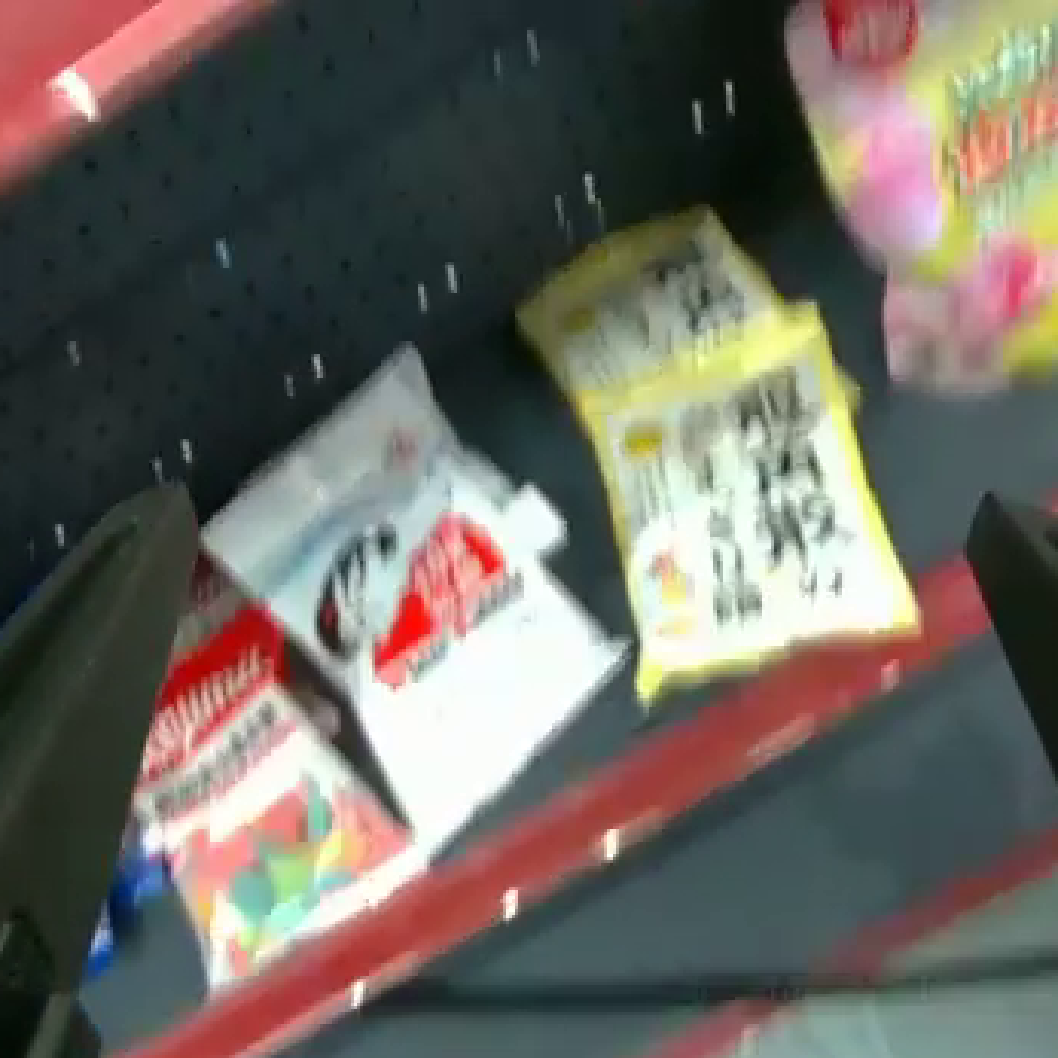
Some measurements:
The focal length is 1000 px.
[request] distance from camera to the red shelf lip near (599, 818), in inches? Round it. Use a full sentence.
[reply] The camera is separated from the red shelf lip near (599, 818) by 19 in.
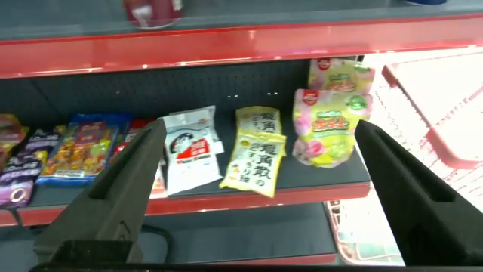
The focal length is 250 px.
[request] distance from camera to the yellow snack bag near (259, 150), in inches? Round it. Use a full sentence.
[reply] The camera is separated from the yellow snack bag near (259, 150) by 26 in.
